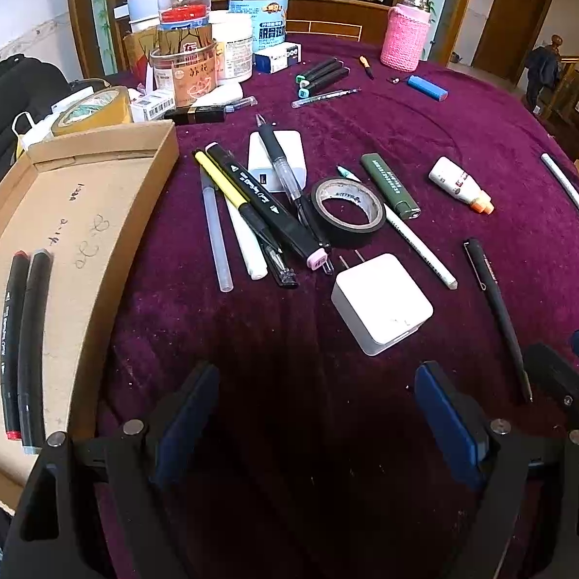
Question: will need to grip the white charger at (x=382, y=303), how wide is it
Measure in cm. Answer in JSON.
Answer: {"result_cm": 5.0}

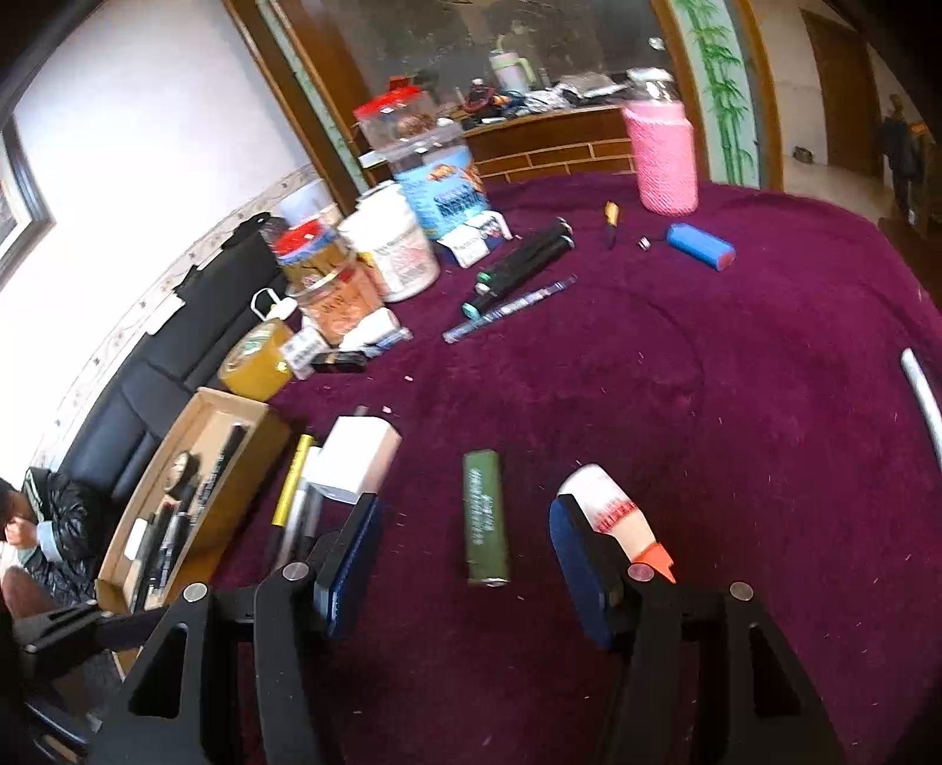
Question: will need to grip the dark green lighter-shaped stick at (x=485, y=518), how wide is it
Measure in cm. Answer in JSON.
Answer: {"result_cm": 2.1}

